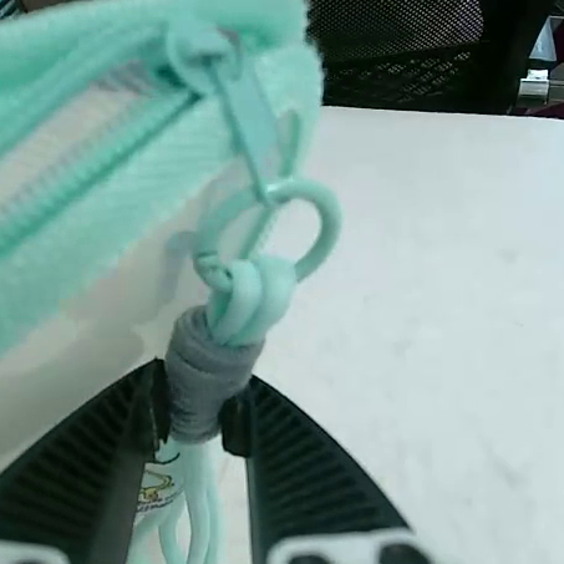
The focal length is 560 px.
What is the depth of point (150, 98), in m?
0.105
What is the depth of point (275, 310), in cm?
11.5
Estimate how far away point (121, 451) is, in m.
0.111
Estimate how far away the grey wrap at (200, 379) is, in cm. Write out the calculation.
True size ≈ 1.8 cm
Endpoints: (165, 359), (230, 397)
Size in the image = √((230 - 165)² + (397 - 359)²) = 75 px
Depth = focal length × true size / size in the image = 560 × 1.8 / 75 = 13.4 cm
